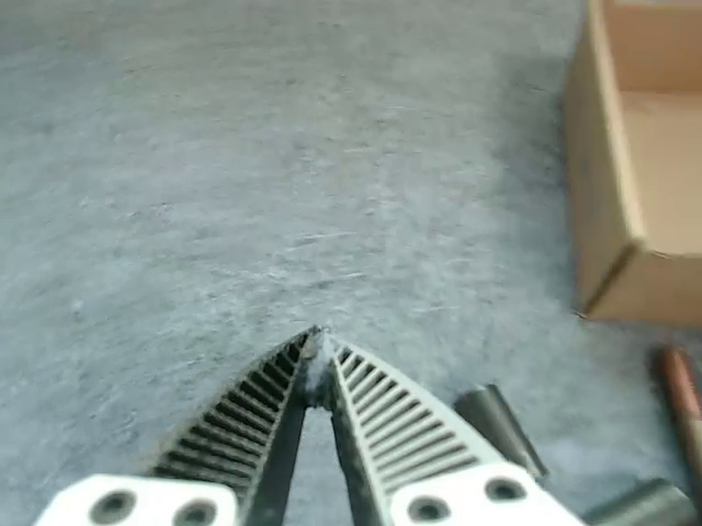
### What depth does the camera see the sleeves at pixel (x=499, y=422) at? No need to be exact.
6 inches

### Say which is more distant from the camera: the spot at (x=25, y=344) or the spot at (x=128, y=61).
the spot at (x=128, y=61)

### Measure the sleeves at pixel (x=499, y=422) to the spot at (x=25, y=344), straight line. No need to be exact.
8 inches

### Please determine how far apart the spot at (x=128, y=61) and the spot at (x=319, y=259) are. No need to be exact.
9 inches

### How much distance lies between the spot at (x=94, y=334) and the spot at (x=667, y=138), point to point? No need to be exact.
11 inches

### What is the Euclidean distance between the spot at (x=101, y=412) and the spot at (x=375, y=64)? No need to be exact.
9 inches

